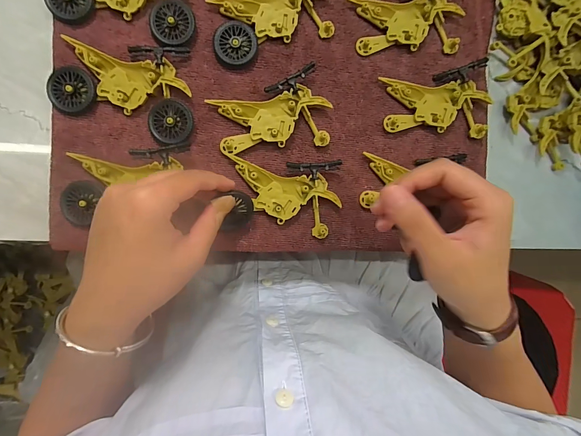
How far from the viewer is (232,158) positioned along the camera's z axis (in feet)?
0.892

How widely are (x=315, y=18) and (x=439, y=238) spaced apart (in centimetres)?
22.3

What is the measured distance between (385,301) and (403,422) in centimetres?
19.7

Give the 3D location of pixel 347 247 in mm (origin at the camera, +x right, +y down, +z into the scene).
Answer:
(53, 28, 292)

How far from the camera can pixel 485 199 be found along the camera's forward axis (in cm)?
18.6

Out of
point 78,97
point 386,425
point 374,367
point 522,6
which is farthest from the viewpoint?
point 522,6

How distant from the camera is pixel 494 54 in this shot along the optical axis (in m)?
0.310

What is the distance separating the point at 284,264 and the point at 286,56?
0.721 feet

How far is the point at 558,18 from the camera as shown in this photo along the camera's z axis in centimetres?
28.2

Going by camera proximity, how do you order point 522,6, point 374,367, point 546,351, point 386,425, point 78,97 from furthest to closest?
1. point 546,351
2. point 522,6
3. point 78,97
4. point 374,367
5. point 386,425

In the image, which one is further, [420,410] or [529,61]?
[529,61]

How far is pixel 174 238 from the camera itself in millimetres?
199

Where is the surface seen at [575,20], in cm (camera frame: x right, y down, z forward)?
(25.1, -17.4, 27.5)

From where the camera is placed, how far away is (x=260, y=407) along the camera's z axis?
18.6 cm

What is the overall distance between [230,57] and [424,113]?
18.2 centimetres

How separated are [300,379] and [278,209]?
0.444 feet

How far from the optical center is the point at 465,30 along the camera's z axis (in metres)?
0.297

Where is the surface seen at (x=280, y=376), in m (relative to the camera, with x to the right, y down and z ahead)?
(-0.006, 0.103, 0.203)

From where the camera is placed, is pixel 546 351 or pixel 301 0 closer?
pixel 301 0

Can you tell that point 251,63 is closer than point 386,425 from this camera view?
No

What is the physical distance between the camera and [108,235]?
0.610 ft

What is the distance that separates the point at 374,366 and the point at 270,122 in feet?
0.683

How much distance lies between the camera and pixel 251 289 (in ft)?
1.053
